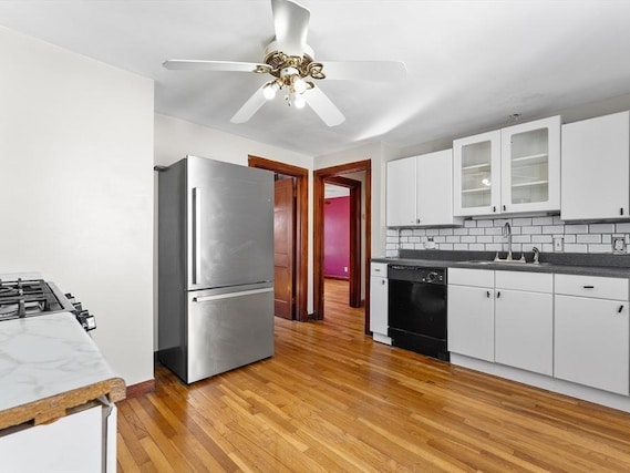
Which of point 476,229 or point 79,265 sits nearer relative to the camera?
point 79,265

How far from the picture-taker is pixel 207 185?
2.51 metres

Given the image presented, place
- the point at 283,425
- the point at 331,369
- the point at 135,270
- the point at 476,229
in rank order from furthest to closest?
the point at 476,229
the point at 331,369
the point at 135,270
the point at 283,425

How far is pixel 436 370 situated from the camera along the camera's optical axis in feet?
8.99

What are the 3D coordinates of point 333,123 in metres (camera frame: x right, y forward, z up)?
(0.13, 2.27, 0.80)

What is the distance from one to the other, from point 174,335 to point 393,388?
1782 mm

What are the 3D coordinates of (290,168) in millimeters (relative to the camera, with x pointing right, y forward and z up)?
(-318, 4176, 883)

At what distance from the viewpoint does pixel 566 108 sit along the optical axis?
2759 millimetres

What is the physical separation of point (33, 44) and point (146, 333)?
1.94m

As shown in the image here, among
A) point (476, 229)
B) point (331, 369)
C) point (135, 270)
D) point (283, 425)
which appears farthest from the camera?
point (476, 229)

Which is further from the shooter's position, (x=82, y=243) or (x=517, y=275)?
(x=517, y=275)

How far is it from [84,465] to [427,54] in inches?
93.0

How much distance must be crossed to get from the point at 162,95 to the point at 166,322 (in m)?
1.88

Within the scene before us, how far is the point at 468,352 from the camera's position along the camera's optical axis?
2.76 m

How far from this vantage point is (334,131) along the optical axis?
11.2 feet

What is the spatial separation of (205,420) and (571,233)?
3203 millimetres

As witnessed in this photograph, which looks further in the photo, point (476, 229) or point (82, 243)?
point (476, 229)

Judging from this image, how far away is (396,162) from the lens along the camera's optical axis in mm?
3678

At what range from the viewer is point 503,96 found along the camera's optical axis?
2.55 meters

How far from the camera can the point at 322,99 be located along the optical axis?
6.37 ft

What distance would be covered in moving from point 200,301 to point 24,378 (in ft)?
6.61

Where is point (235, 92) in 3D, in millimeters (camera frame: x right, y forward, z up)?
(-627, 2516, 1132)

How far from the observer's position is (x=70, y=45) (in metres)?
1.96
